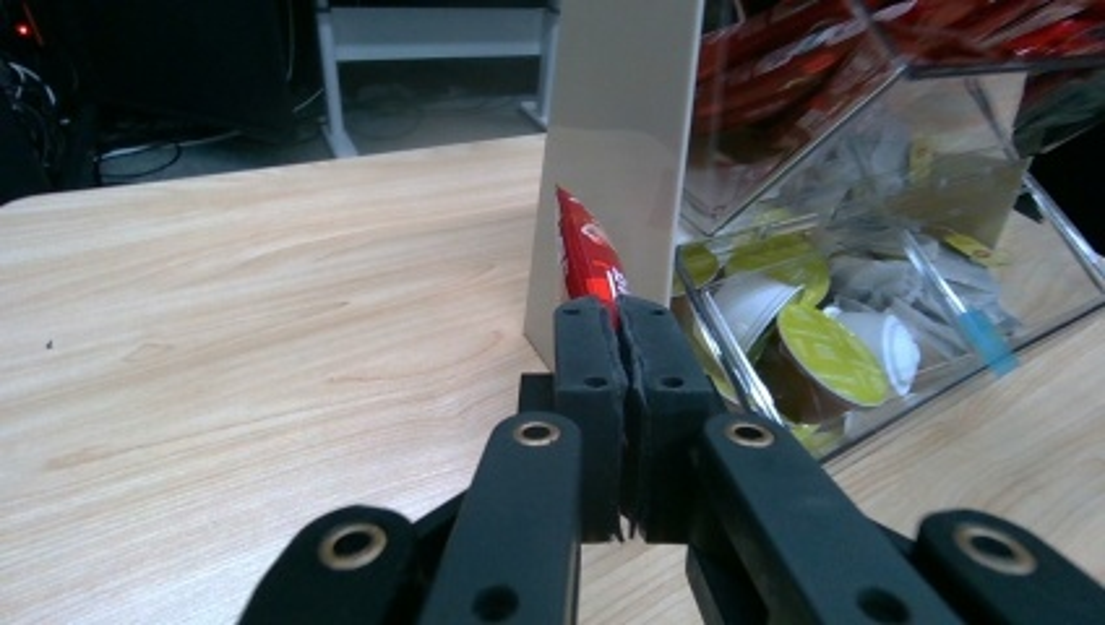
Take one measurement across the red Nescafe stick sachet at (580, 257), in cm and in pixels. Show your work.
Actual span ~ 1.6 cm
Edge pixels: (561, 261), (614, 251)
Apparent span = sqrt((614 - 561)**2 + (261 - 251)**2) = 54 px
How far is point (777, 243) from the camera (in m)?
0.279
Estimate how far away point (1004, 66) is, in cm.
14.4
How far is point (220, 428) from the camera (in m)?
0.264
